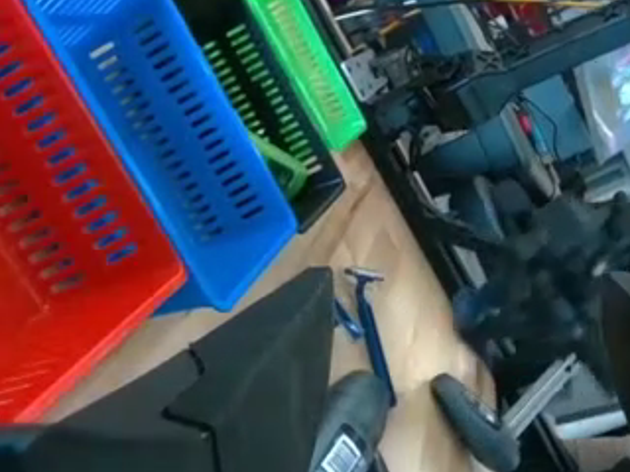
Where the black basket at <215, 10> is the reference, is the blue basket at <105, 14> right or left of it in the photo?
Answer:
left
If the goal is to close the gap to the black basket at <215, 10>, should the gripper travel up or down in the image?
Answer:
up
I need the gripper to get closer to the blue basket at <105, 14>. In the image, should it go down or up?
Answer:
up
